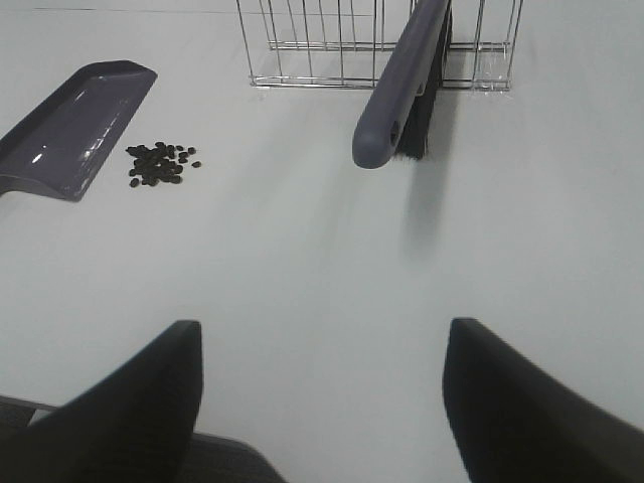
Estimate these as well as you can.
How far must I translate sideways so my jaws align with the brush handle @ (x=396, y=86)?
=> right 5.9 centimeters
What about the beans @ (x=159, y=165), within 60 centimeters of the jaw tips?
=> yes
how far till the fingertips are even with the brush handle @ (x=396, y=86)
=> 27.0 centimeters
